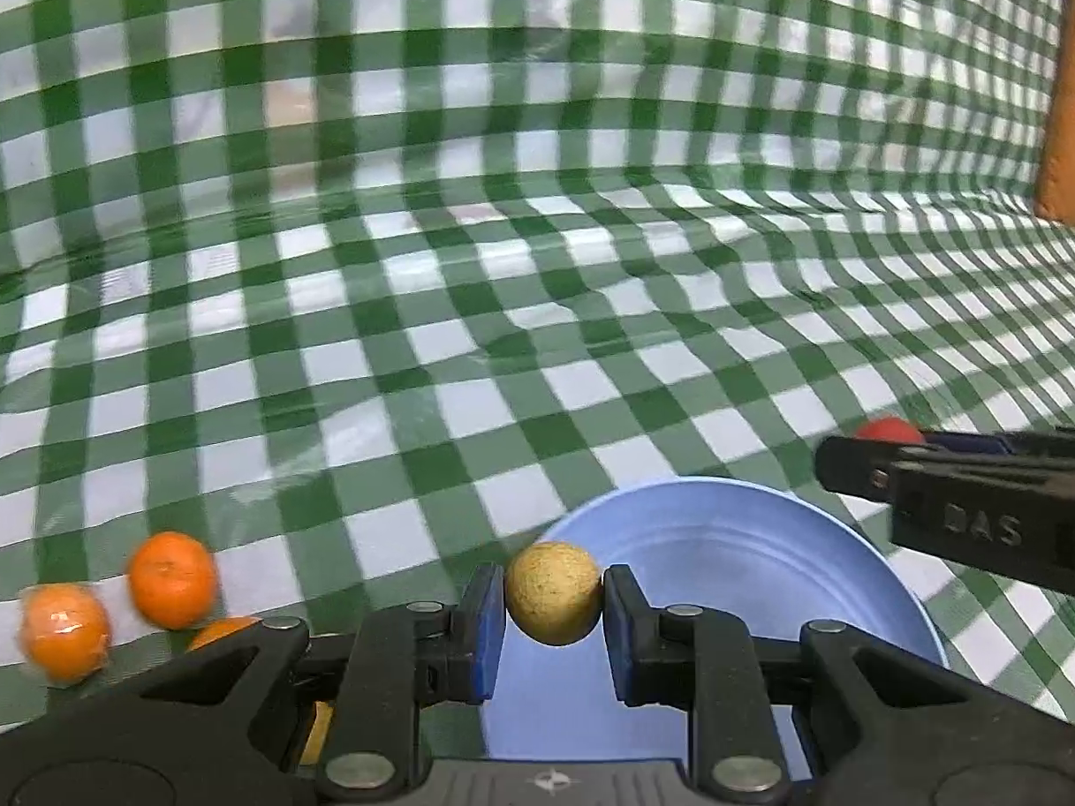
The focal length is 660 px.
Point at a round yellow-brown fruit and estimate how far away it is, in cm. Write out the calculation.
Pixel: (553, 582)
Edges: (553, 542), (553, 645)
Span in pixels = 645 − 542 = 103 px
Real span ≈ 2.3 cm
Distance = focal length × real span / span in pixels = 660 × 2.3 / 103 = 14.7 cm
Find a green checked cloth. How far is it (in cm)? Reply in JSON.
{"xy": [332, 207], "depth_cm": 43.0}
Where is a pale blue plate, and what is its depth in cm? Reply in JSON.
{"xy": [759, 554], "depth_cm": 29.3}
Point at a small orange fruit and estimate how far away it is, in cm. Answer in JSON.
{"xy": [170, 570], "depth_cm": 21.9}
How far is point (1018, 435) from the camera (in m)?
0.178
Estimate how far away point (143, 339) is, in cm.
32.5
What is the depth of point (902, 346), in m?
0.445
